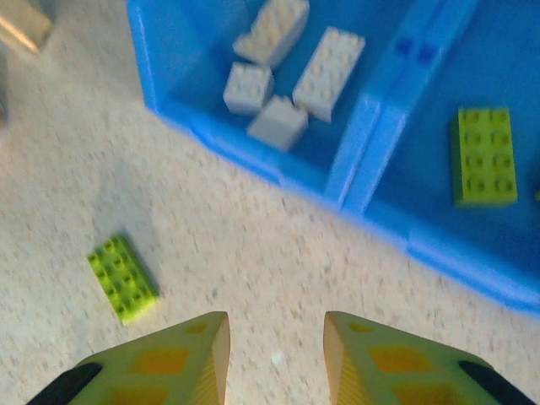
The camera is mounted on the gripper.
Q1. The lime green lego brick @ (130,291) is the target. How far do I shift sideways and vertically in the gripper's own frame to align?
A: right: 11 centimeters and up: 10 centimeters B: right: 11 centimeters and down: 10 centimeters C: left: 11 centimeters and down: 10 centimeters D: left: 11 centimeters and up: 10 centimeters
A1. C

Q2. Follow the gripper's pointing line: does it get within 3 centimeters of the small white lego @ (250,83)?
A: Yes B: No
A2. B

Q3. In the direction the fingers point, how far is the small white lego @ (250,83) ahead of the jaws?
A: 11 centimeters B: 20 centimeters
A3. B

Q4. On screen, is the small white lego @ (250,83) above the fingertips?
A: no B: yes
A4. B

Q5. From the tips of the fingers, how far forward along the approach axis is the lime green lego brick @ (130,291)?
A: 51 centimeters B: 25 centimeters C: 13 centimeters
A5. C

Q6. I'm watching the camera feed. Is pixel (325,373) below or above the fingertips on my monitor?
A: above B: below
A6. B

